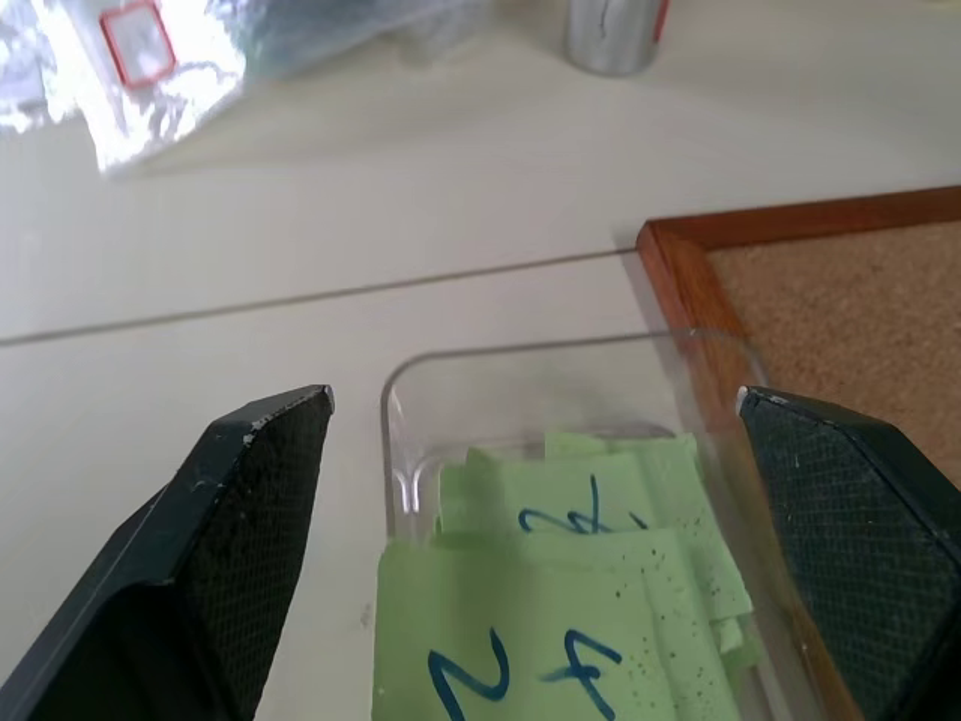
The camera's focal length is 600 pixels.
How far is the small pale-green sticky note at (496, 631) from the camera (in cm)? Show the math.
Real size ≈ 6.8 cm
Endpoints: (377, 631), (653, 631)
Apparent size = 653 − 377 = 276 px
Distance = focal length × real size / apparent size = 600 × 6.8 / 276 = 14.8 cm
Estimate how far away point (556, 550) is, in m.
0.15
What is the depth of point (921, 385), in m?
0.20
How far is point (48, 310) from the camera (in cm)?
24.2
